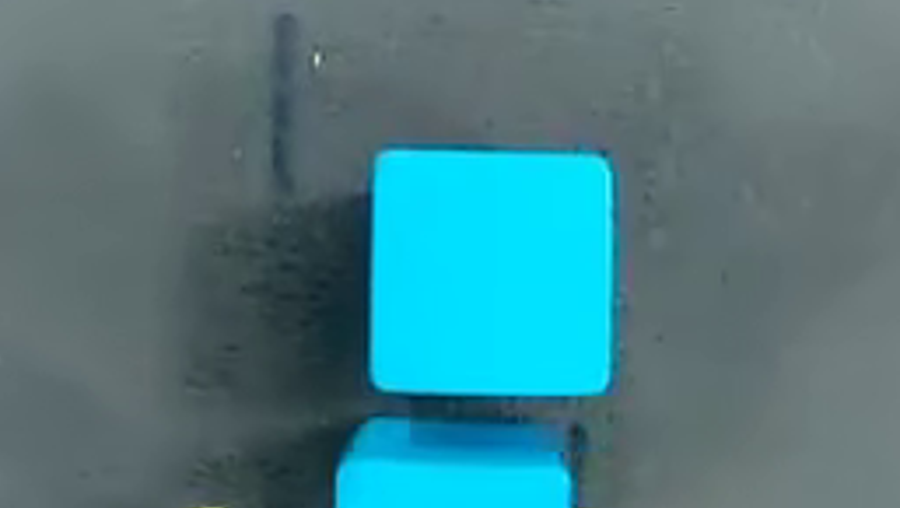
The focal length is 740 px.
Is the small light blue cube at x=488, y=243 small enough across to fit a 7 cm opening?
yes

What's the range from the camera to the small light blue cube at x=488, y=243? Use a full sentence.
The small light blue cube at x=488, y=243 has a depth from the camera of 8.9 cm.

